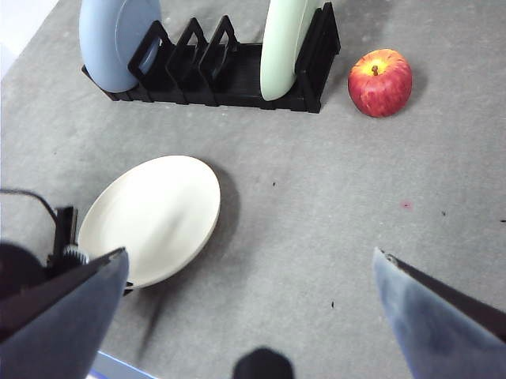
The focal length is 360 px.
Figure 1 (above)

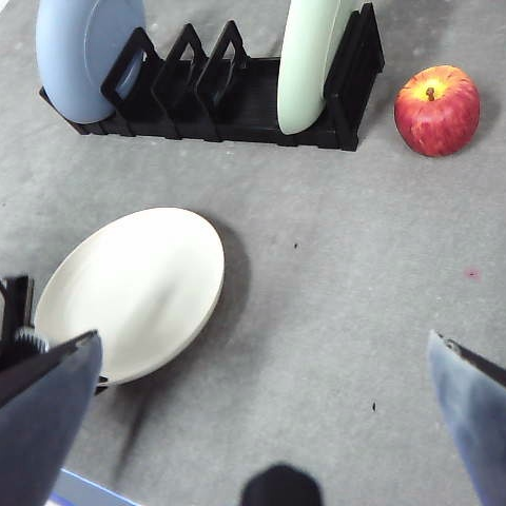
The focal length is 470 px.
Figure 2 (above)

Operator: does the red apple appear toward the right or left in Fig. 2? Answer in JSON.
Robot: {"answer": "right"}
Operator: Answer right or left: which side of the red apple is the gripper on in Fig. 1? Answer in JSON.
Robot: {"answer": "left"}
